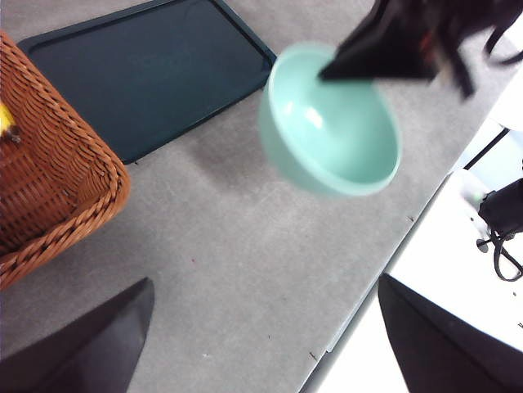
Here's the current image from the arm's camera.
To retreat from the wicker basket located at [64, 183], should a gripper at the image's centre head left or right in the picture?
right
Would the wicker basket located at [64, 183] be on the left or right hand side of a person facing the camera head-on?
right
